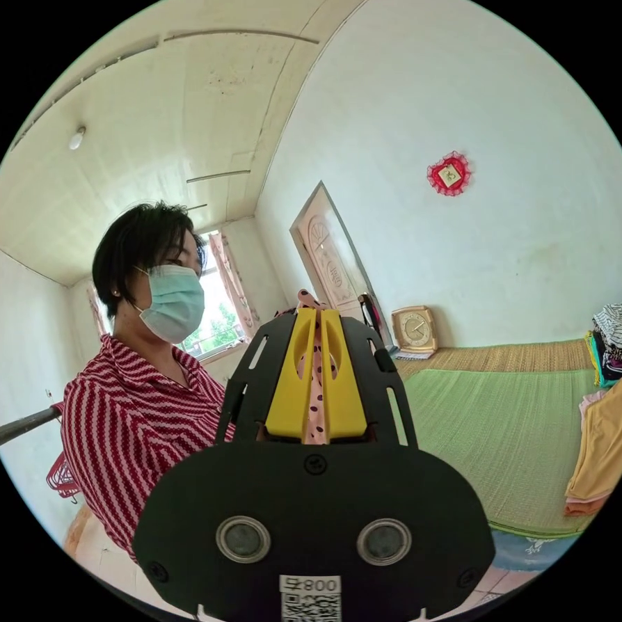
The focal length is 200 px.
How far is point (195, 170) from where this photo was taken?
183.4 centimetres

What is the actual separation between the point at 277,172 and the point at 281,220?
690 millimetres

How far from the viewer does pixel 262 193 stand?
2891 millimetres

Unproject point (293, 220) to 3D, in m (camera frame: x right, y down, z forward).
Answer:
(-0.240, -1.183, 2.439)

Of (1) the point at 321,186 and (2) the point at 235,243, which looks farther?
(2) the point at 235,243

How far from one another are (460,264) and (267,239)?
3148 mm

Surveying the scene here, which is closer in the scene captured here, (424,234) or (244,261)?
(424,234)

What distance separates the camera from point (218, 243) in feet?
10.768

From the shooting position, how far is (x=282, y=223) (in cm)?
272.6

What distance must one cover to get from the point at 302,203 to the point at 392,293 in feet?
4.774

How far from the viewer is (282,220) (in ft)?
8.863

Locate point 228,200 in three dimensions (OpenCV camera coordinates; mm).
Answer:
(-1349, -1789, 2771)

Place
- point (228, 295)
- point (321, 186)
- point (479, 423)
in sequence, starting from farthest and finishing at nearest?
1. point (228, 295)
2. point (321, 186)
3. point (479, 423)

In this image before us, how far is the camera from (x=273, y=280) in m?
3.542

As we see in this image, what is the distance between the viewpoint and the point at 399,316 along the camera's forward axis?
1.484 metres

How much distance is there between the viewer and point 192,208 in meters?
2.516

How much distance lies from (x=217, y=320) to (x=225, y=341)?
407 millimetres

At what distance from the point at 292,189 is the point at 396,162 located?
1.479 meters

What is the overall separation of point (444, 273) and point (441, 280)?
53 mm

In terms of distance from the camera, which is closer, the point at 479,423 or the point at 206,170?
the point at 479,423

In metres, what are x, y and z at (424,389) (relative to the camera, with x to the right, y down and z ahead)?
(0.658, 0.452, 0.972)

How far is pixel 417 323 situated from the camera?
1357 millimetres

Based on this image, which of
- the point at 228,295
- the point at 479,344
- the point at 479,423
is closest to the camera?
the point at 479,423
